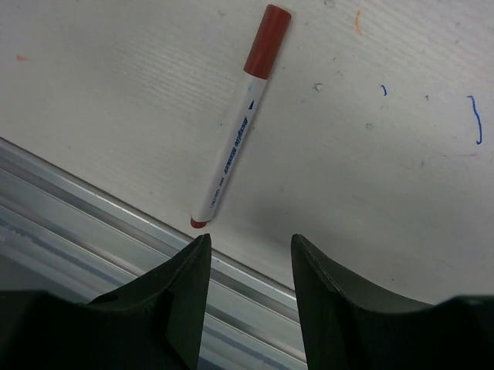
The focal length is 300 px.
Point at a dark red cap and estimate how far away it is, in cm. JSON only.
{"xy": [272, 31], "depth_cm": 13.7}
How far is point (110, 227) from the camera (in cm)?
20.0
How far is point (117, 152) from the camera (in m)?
0.181
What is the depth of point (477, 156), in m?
0.144
